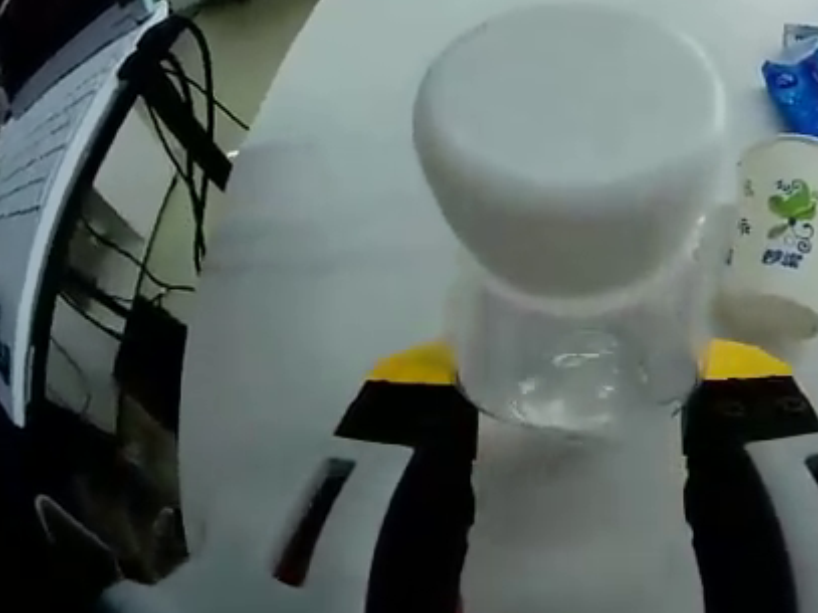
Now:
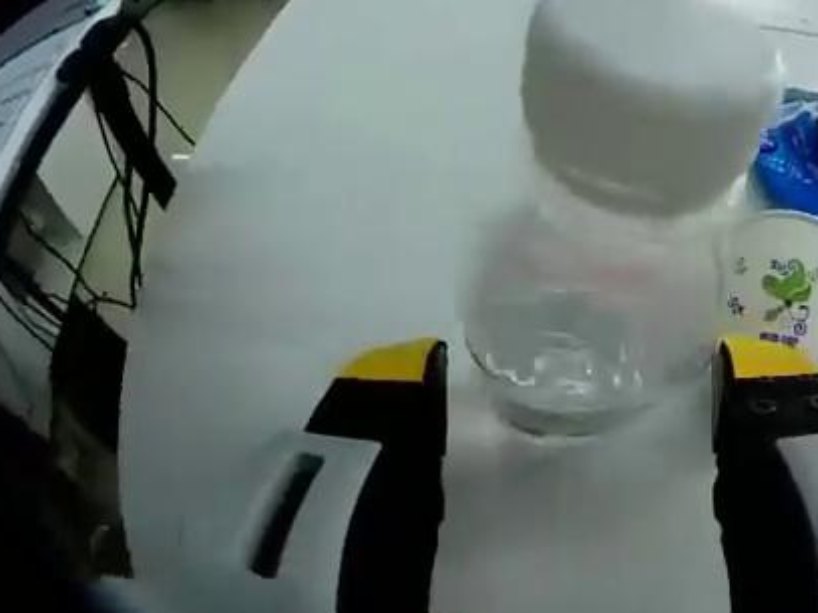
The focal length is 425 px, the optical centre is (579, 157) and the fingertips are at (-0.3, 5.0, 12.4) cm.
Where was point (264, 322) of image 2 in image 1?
[317, 301]
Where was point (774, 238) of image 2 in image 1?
[781, 160]
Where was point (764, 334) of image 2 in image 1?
[768, 252]
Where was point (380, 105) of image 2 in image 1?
[421, 76]
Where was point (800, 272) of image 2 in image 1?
[805, 191]
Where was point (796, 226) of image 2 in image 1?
[804, 148]
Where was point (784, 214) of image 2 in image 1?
[792, 137]
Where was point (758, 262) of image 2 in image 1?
[765, 184]
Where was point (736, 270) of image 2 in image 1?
[745, 193]
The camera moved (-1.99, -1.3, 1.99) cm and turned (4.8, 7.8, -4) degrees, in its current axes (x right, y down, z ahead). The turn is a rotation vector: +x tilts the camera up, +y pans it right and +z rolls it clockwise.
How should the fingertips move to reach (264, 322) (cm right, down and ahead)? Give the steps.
In image 1: (317, 301)
Lens distortion: too large to triangulate
Estimated depth ~ 16.5 cm
Right of the camera ~ -16.6 cm
Down from the camera ~ 8.7 cm
From the fingertips = (right, down, depth) - fingertips = (-16.6, 8.7, 16.5) - (-0.3, 5.0, 12.4) = (-16.3, 3.7, 4.1) cm
Would closing now pinch that exact spot? no
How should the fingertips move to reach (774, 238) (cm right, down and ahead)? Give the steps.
In image 1: (781, 160)
Lens distortion: large, but it mostly cancels out here
Without the rotation = (781, 160) rotated by (-4.8, -7.8, 4) degrees = (713, 206)
Disparity in x = 713 - 774 = -61 px
Pixels from centre = 713 - 579 = 134 px
Depth = (focal length * move right - pixels from centre * move ahead) / disparity = (425 * (-1.99) - 134 * 1.99) / (-61) = (-845.75 - 266.66) / (-61) = -1112.41 / (-61) = 18.2 cm
Right of the camera ~ 9.2 cm
Down from the camera ~ 3.8 cm
From the fingertips = (right, down, depth) - fingertips = (9.2, 3.8, 18.2) - (-0.3, 5.0, 12.4) = (9.5, -1.2, 5.8) cm
Would closing now pinch that exact spot? no
